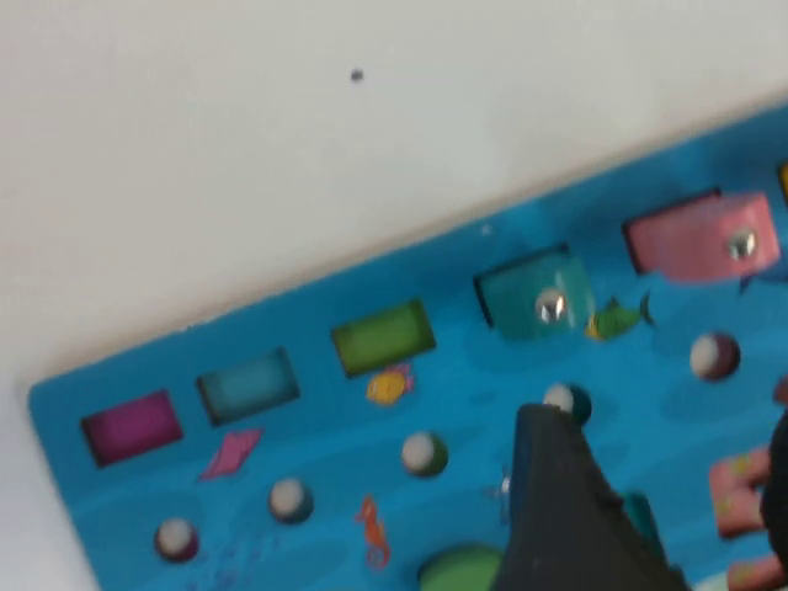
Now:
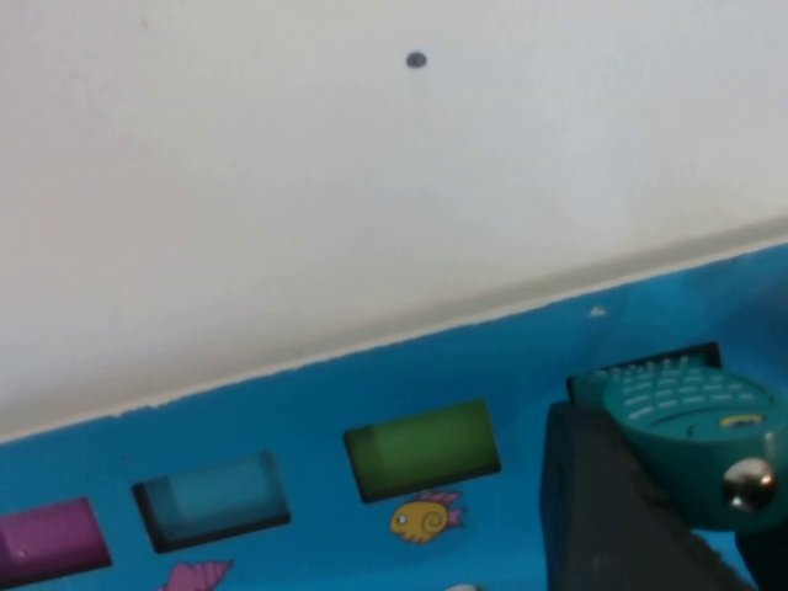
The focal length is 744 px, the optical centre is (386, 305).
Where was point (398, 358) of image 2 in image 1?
[361, 276]
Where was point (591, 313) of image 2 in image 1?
[483, 231]
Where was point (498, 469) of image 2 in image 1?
[434, 346]
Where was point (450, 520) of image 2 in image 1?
[406, 386]
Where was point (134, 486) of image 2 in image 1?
[197, 379]
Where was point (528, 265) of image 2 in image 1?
[441, 207]
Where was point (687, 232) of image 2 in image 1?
[541, 175]
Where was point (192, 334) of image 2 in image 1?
[227, 273]
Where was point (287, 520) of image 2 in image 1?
[298, 395]
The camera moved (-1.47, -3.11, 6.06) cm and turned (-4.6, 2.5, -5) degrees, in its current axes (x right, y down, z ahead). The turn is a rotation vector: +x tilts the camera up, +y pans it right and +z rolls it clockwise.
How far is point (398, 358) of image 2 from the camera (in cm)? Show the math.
Same point in image 1: (361, 276)
Lens distortion: small
With the camera's turn undone = (361, 276) rotated by (4.6, -2.5, 5) degrees = (333, 212)
Disparity in y = 212 − 358 = -146 px
Pixels from centre = 212 − 305 = -93 px
Depth = (focal length × move down − pixels from centre × move ahead) / disparity = (744 × (-3.11) − (-93) × 6.06) / (-146) = (-2313.84 − (-563.58)) / (-146) = -1750.26 / (-146) = 12.0 cm
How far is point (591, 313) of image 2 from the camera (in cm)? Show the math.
Same point in image 1: (483, 231)
Lens distortion: small
With the camera's turn undone = (483, 231) rotated by (4.6, -2.5, 5) degrees = (460, 178)
Disparity in y = 178 − 313 = -135 px
Pixels from centre = 178 − 305 = -127 px
Depth = (focal length × move down − pixels from centre × move ahead) / disparity = (744 × (-3.11) − (-127) × 6.06) / (-135) = (-2313.84 − (-769.62)) / (-135) = -1544.22 / (-135) = 11.4 cm
